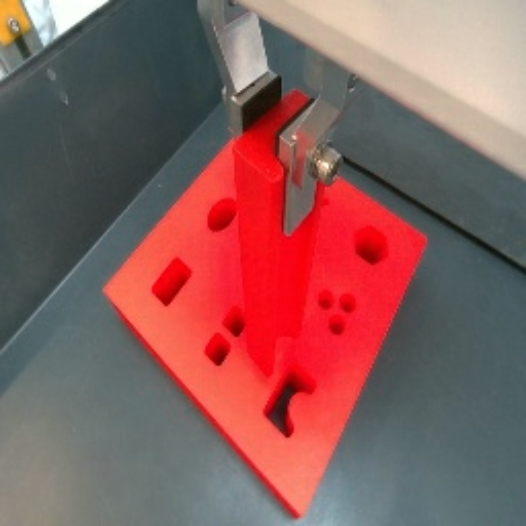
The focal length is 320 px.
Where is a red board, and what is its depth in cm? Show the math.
Location: (181, 290)
Edges: (191, 394), (395, 215)
Apparent size = sqrt((395 - 191)^2 + (394 - 215)^2) = 271 px
Actual size ≈ 23.8 cm
Distance from the camera = focal length * actual size / apparent size = 320 * 23.8 / 271 = 28.1 cm
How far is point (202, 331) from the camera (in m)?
0.282
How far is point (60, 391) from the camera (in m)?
0.314
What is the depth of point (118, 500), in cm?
27.4
